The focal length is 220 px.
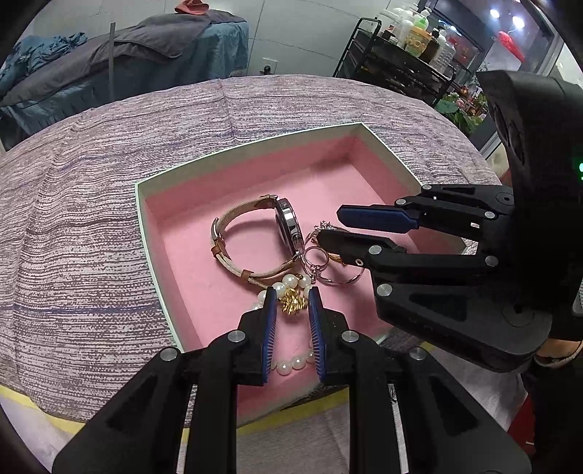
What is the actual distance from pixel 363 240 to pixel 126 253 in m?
0.166

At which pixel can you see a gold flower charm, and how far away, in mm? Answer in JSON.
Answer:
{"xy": [292, 302], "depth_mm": 134}

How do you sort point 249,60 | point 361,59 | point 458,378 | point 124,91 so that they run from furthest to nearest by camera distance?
point 249,60 > point 361,59 > point 124,91 > point 458,378

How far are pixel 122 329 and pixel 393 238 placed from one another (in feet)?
0.751

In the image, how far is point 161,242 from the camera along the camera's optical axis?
5.53 inches

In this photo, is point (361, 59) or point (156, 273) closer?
point (156, 273)

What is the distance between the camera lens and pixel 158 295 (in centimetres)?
8.8

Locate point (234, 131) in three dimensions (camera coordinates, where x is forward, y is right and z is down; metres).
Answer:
(0.213, -0.059, -0.110)

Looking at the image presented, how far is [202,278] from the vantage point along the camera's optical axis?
144 millimetres

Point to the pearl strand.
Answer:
[292,361]

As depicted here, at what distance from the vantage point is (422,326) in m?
0.071

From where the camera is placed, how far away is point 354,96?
1.000 ft

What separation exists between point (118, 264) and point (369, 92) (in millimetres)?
454

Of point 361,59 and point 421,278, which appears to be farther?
point 361,59

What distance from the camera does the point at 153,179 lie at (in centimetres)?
12.1

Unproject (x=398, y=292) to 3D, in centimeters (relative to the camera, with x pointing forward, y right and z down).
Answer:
(8.4, 4.5, 2.4)

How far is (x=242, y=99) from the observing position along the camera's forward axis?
0.250 m

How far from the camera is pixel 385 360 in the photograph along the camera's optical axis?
6.0cm

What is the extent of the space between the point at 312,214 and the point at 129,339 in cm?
17.0
